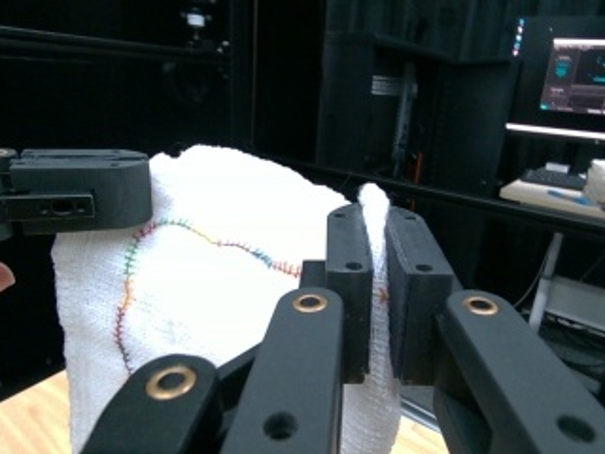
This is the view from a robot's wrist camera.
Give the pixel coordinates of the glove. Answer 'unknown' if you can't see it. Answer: unknown
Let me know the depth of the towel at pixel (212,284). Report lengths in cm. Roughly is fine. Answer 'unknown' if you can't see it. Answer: 14 cm
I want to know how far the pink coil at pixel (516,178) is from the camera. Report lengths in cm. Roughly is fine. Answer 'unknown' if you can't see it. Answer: unknown
